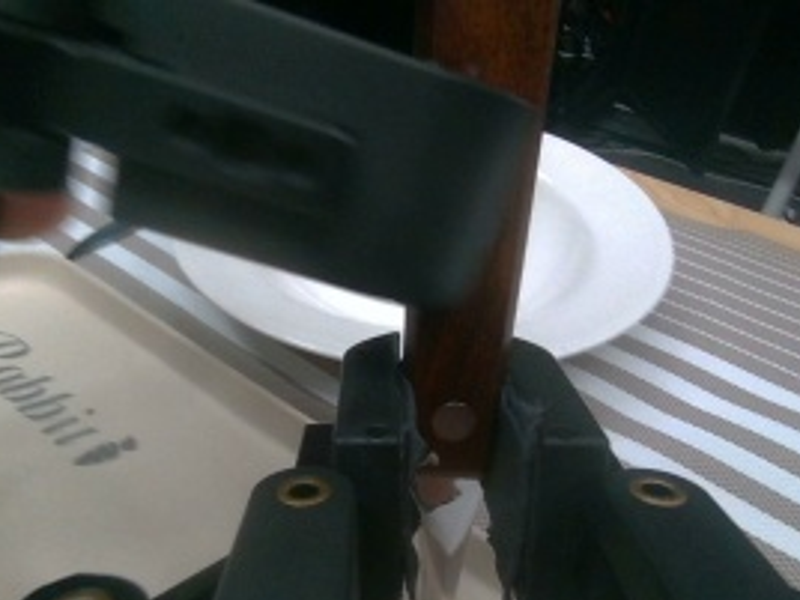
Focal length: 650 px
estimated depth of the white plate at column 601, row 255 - 27.7 cm.
